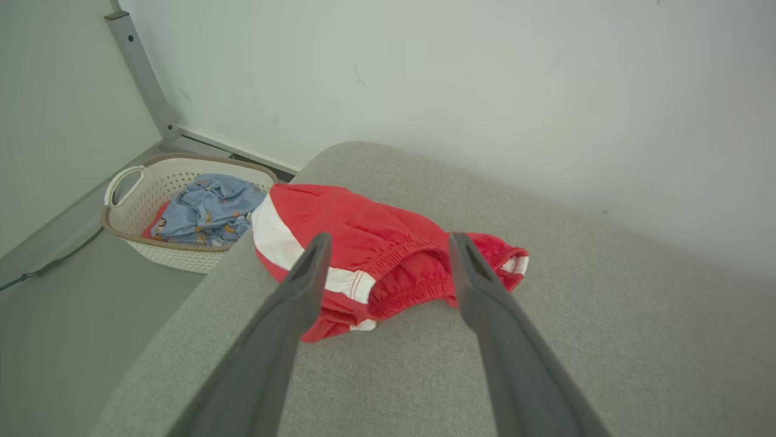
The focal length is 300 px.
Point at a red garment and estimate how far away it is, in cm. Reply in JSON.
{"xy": [389, 271], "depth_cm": 22.5}
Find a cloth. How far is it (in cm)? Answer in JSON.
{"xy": [203, 220], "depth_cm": 58.1}
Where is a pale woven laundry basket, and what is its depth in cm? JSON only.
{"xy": [168, 172], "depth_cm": 65.1}
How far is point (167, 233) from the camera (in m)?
0.568
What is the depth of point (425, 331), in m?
0.258
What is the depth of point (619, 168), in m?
0.490
